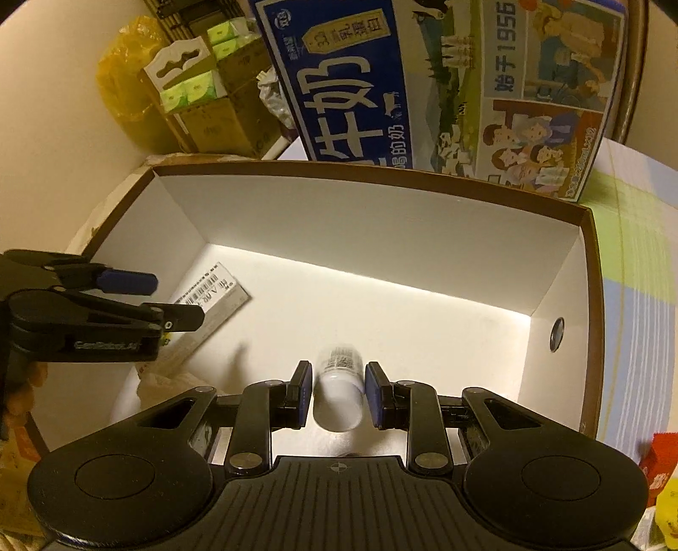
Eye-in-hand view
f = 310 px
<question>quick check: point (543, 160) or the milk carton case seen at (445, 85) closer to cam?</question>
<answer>The milk carton case seen at (445, 85).</answer>
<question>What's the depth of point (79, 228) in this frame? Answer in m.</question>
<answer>1.097 m.</answer>
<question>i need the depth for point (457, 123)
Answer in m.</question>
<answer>0.213 m.</answer>
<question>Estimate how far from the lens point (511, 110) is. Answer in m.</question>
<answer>0.191 m.</answer>
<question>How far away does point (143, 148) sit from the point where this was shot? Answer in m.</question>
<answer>1.208 m.</answer>
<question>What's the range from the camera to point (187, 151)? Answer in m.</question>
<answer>1.097 m.</answer>
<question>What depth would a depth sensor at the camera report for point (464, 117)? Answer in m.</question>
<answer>0.207 m.</answer>
